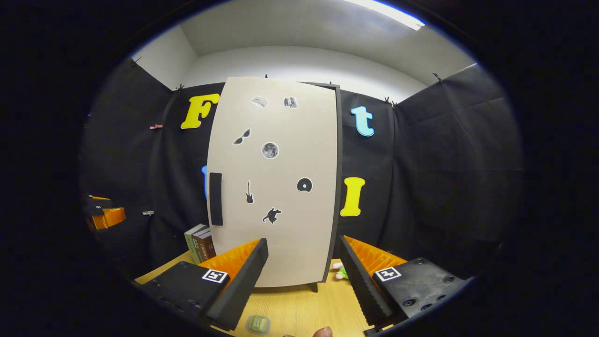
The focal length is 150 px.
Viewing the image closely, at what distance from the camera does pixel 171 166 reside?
589 millimetres

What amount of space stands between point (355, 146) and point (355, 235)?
0.73 m

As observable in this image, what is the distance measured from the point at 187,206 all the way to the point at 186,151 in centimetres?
33.3

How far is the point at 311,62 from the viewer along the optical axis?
39.75 inches

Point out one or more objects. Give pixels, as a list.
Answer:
- door (276, 187)

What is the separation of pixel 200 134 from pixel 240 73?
583 millimetres

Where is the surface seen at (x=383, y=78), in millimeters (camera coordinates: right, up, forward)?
(896, 1139, 1124)

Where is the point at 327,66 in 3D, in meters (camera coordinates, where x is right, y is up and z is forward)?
(0.257, 1.119, 1.056)

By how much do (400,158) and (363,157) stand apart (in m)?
0.32

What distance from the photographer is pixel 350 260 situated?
0.10 metres

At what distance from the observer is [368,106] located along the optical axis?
1.03 meters

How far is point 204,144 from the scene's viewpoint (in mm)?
675

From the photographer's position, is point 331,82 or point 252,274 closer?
point 252,274

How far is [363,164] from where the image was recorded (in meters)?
0.99

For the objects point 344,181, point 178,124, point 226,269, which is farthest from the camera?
point 344,181

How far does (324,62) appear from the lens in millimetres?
1049

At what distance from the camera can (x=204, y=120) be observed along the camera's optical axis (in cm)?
67.4

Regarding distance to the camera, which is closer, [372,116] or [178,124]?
[178,124]
